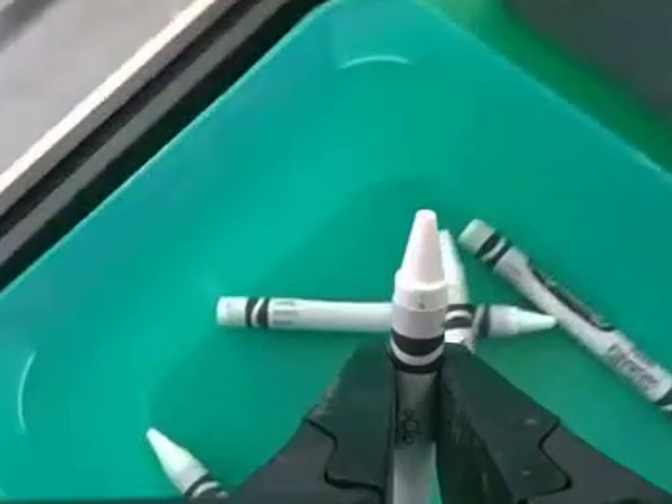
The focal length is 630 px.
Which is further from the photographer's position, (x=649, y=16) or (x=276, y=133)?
(x=649, y=16)

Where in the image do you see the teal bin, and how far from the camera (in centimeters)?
(122, 314), 15.7 centimeters

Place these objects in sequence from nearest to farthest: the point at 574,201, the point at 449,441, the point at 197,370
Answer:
the point at 449,441 → the point at 574,201 → the point at 197,370

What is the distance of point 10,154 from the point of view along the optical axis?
125.0 cm

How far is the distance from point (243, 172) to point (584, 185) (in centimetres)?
8.3

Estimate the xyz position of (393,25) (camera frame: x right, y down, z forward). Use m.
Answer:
(0.013, -0.051, 0.141)

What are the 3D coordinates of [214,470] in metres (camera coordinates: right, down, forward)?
(-0.033, 0.059, 0.168)

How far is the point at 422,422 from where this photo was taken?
0.301 ft

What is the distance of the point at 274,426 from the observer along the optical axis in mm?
170

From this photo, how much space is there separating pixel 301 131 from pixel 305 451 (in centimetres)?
10.7

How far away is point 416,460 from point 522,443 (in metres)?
0.03

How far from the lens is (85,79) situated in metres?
1.29

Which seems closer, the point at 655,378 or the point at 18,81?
the point at 655,378

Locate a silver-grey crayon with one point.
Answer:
(418, 287)

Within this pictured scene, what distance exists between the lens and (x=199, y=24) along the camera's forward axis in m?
0.21

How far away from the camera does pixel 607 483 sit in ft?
0.20

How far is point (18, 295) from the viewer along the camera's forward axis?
12.7 cm

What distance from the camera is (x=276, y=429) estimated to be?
0.17 metres

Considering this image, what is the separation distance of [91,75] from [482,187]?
4.241 feet
